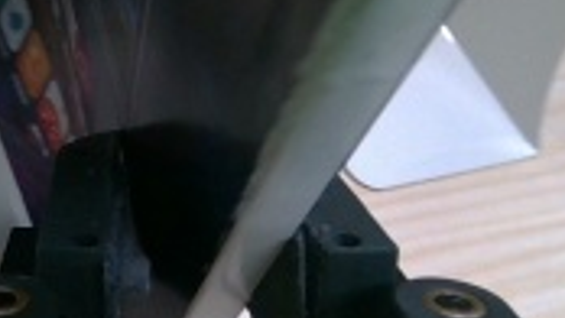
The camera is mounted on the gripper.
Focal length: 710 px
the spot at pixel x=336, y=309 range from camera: 3.2 inches
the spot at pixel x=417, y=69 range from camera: 10.5 inches
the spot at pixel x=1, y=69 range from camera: 6.1 inches
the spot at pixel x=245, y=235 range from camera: 2.9 inches
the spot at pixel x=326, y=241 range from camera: 3.2 inches
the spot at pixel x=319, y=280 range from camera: 3.2 inches
